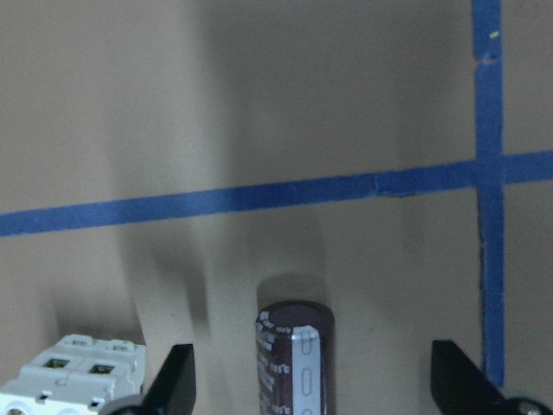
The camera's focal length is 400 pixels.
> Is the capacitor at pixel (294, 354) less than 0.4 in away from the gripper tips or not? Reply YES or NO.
NO.
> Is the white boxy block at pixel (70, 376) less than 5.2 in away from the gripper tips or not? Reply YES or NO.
YES.
